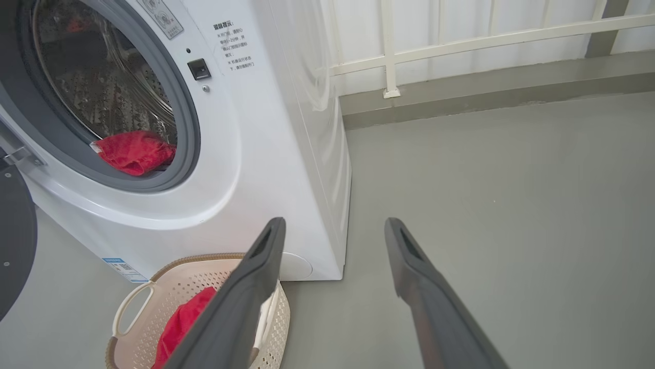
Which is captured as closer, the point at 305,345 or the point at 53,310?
the point at 305,345

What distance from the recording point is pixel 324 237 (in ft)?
1.496

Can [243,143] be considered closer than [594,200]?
Yes

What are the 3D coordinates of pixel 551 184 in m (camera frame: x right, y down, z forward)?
(0.590, -0.060, 0.640)

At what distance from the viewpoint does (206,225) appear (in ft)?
1.540

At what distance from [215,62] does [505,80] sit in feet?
3.919

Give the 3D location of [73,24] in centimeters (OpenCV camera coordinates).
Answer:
(-53.6, -38.8, 49.3)

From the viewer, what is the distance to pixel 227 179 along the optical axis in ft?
1.321

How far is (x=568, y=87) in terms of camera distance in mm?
907

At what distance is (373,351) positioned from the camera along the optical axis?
455 mm

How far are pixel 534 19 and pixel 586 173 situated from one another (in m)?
0.763

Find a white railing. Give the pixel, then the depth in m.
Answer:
[461, 45], 1.025 m

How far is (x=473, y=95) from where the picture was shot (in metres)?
0.983

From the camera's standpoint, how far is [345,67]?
111.5 centimetres

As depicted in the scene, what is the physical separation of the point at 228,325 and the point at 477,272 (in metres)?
0.576

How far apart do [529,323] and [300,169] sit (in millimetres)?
473

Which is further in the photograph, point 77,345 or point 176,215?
point 77,345

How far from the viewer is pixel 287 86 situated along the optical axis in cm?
31.1
